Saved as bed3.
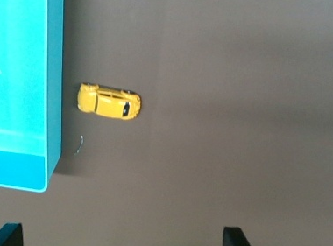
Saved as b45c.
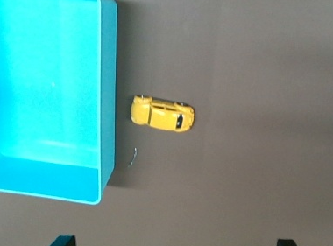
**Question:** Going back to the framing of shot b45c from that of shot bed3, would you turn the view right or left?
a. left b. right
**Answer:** a. left

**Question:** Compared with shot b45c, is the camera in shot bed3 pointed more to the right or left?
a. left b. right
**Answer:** b. right

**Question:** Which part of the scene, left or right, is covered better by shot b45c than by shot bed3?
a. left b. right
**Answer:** a. left

